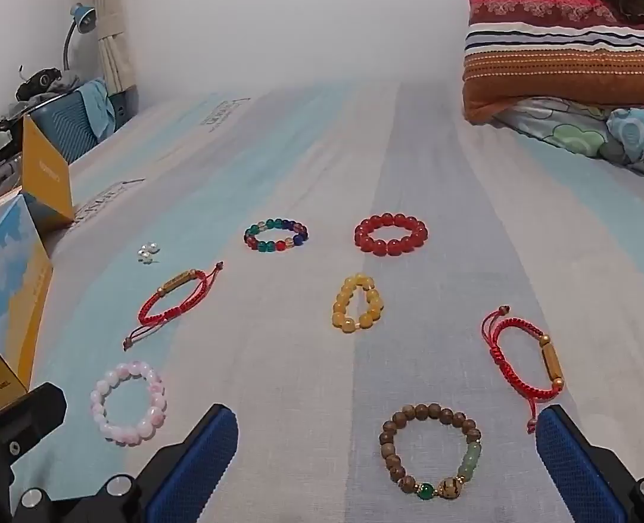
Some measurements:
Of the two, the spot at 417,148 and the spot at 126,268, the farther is the spot at 417,148.
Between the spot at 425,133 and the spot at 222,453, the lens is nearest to the spot at 222,453.
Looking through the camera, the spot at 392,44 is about 107.6 centimetres away.
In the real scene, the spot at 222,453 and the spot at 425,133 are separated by 75.3 centimetres, point to point.
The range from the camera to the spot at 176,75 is 124.2 centimetres.
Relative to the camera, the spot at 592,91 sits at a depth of 55.9 centimetres.
